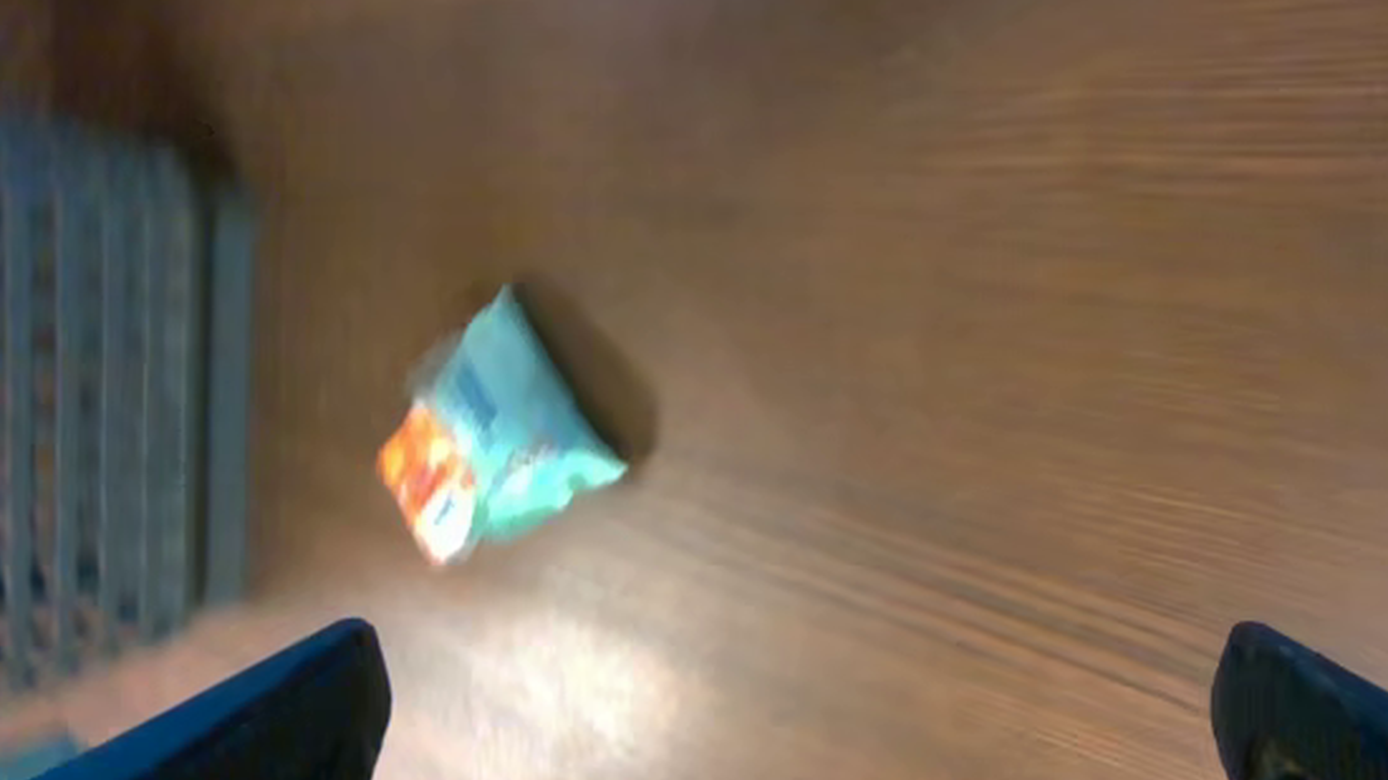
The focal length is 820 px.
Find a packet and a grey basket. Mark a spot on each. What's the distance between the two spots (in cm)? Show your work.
Packet: pixel (495, 453), depth ≈ 38.1 cm
Grey basket: pixel (119, 246), depth ≈ 51.4 cm
Difference in the image plane ≈ 31.1 cm
Depth difference = 51.4 − 38.1 = 13.3 cm
Total distance = √(difference in the image plane² + depth difference²) = √(31.1² + 13.3²) = 33.8 cm
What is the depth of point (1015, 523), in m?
0.298
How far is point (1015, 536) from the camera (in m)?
0.298
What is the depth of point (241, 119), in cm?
59.3
